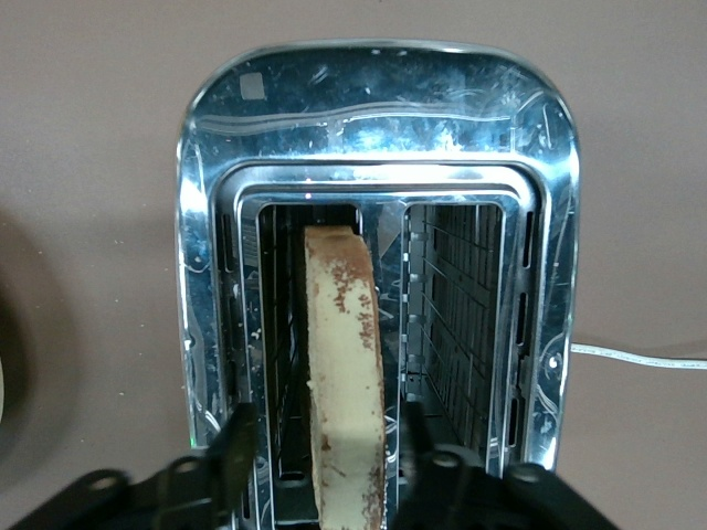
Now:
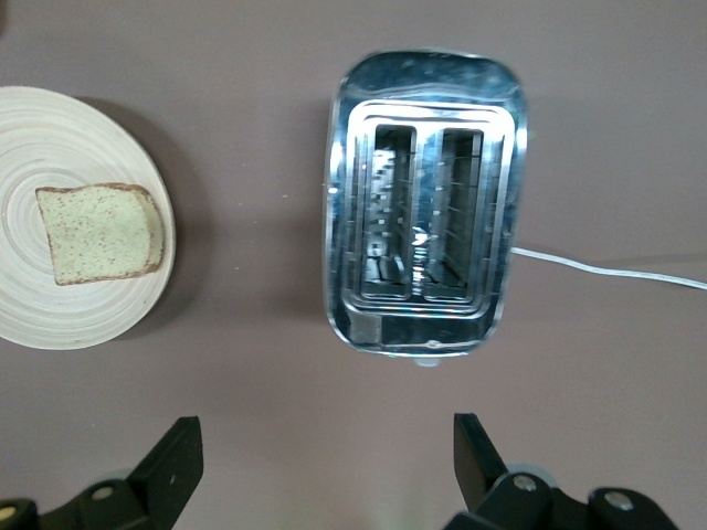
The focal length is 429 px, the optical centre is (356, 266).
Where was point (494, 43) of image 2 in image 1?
[487, 39]
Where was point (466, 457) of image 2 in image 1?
on the gripper
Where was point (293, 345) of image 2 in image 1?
hidden
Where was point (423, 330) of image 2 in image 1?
out of view
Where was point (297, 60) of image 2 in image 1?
[186, 78]
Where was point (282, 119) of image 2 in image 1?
[170, 170]
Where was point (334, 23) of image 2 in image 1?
[238, 19]
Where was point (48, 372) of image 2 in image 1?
out of view
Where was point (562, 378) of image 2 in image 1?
[613, 514]
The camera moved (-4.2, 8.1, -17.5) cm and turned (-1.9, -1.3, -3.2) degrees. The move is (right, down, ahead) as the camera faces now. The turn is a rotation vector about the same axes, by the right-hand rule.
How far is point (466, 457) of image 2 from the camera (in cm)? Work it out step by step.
In image 1: it moves with the camera, so can't triangulate
Estimated depth ≈ 13.1 cm
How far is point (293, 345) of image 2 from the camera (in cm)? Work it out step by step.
In image 1: hidden, so can't triangulate
Estimated depth ≈ 56.1 cm
